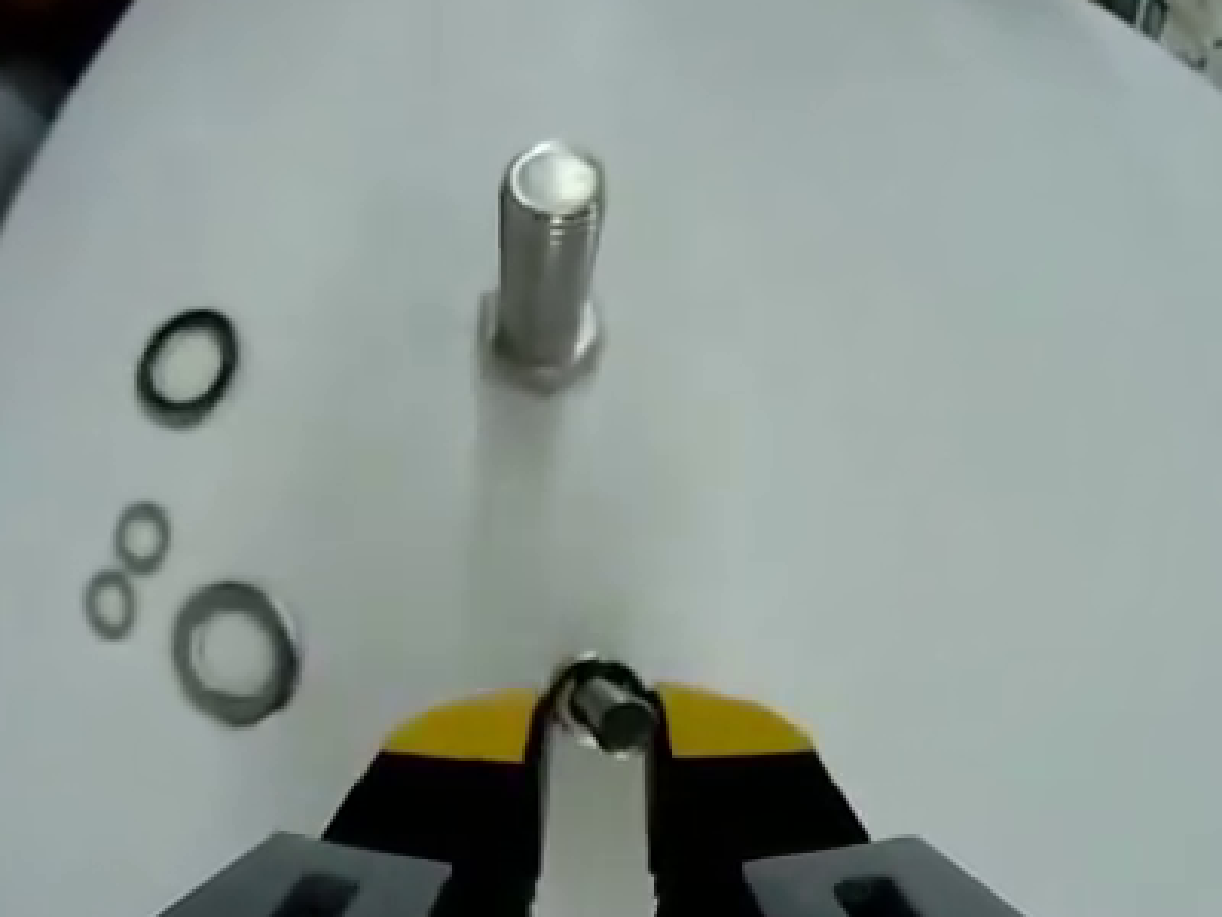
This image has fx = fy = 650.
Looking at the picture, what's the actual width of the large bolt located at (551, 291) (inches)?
About 0.7 inches across.
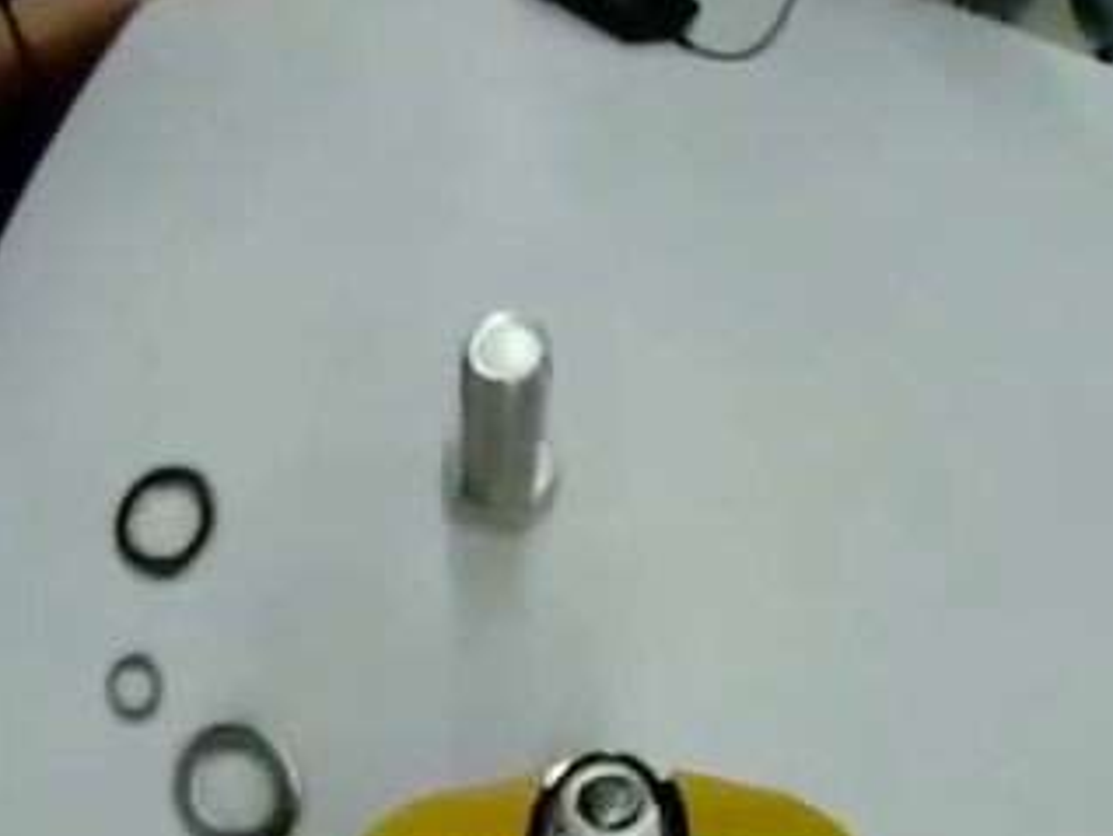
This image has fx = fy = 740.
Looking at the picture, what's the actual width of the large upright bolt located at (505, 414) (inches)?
About 0.8 inches across.
